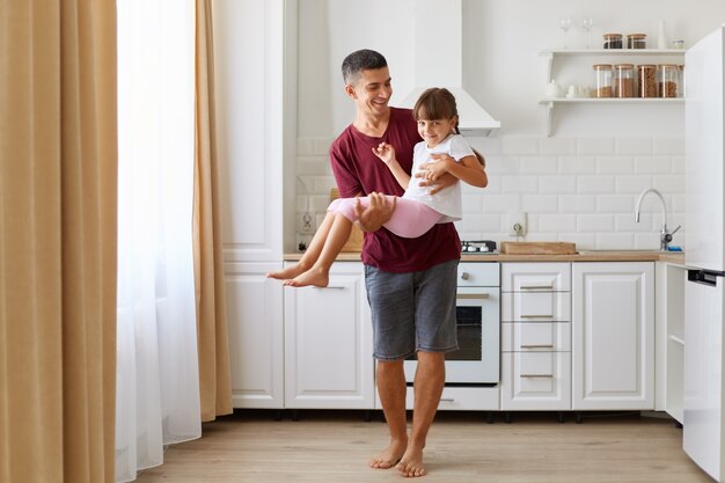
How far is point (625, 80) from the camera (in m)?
4.520
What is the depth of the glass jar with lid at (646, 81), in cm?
450.8
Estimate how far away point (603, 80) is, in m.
4.531
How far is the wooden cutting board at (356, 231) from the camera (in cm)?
439.8
